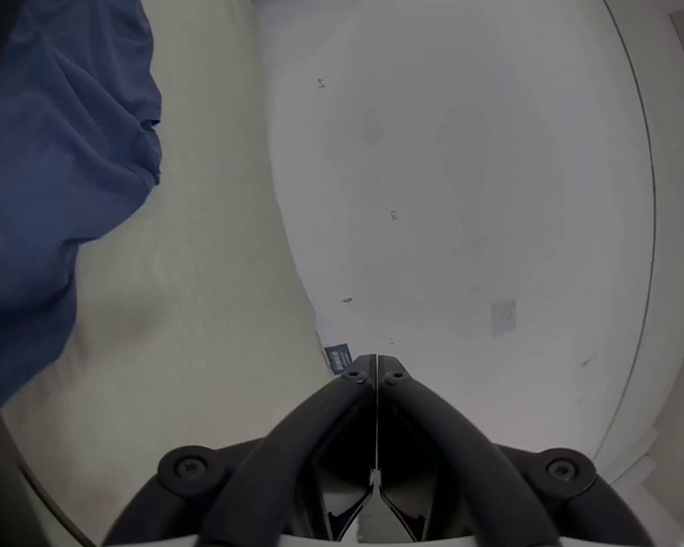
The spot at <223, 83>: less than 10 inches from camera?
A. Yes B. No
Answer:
B
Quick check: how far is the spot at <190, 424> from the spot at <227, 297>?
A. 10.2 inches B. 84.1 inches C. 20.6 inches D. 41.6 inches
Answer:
A
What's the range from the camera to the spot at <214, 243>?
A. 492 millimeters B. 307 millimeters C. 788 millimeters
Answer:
A
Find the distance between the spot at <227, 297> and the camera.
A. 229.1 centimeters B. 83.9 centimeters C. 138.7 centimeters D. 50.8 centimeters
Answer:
D
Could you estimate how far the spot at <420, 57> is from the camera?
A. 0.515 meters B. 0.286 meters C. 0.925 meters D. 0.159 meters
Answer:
C
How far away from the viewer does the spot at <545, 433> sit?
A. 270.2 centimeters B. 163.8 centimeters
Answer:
B
